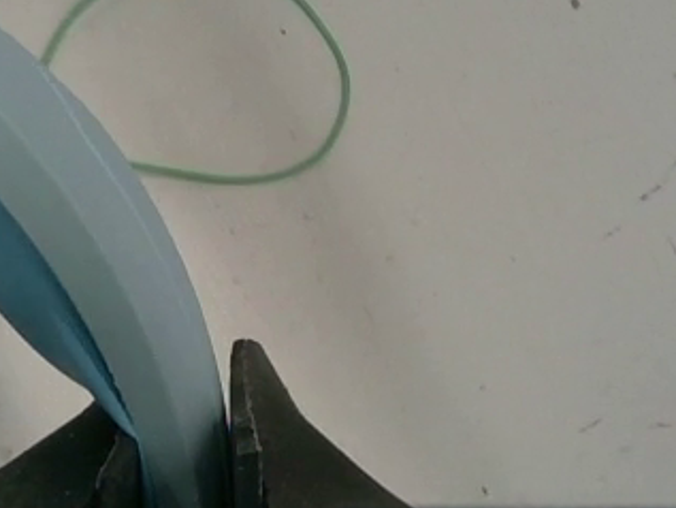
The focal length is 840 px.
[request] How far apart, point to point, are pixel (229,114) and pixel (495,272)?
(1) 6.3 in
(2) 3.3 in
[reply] (1) 6.3 in
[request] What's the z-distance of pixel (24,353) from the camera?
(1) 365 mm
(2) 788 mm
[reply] (1) 365 mm
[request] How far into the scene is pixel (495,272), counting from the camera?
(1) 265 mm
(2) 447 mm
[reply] (2) 447 mm
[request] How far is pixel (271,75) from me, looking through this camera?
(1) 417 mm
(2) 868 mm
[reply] (1) 417 mm
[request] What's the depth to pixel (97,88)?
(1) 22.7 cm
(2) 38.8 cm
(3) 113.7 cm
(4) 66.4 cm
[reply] (2) 38.8 cm
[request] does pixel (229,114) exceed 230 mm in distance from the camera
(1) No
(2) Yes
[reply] (2) Yes
